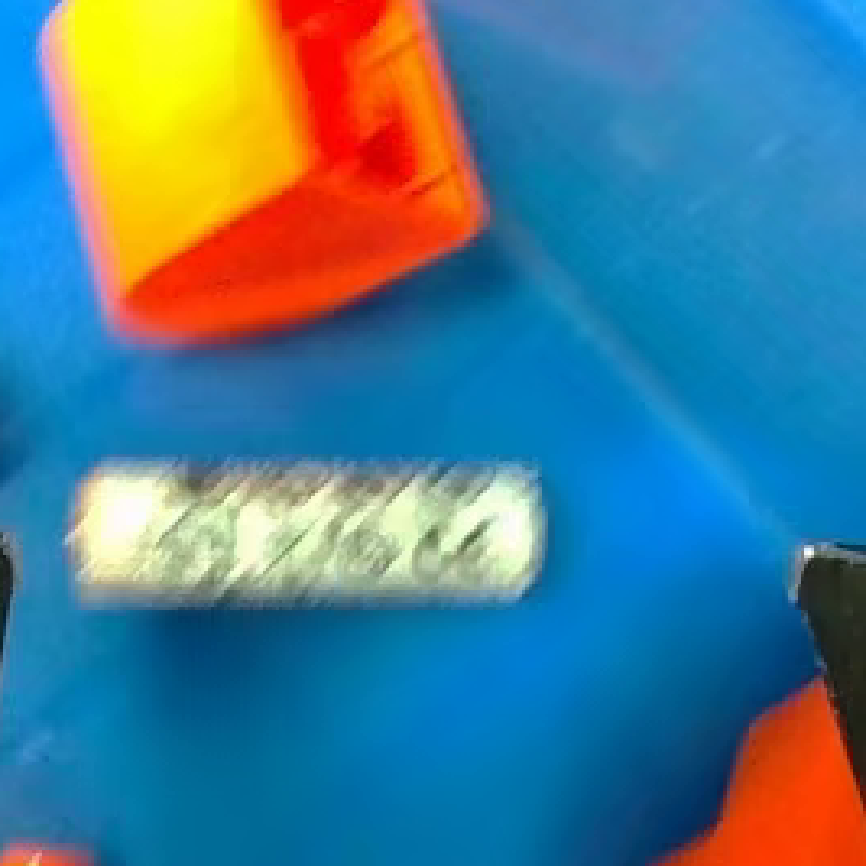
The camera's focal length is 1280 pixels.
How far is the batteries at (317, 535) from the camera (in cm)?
13.7
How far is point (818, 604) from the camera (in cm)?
9.9
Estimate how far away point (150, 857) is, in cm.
13.4
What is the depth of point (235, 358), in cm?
14.5
